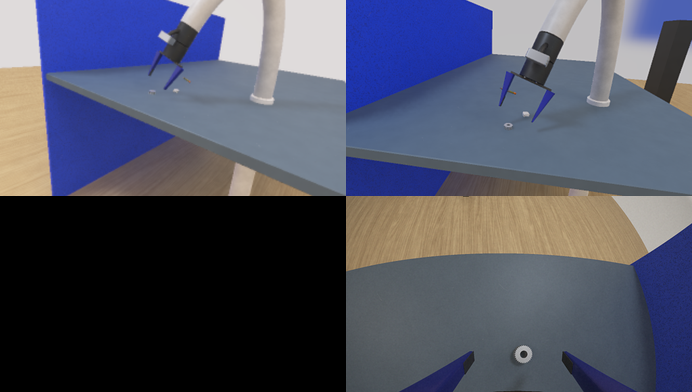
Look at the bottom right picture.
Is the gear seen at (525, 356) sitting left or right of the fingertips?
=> right
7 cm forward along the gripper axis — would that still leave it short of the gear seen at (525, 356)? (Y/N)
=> N
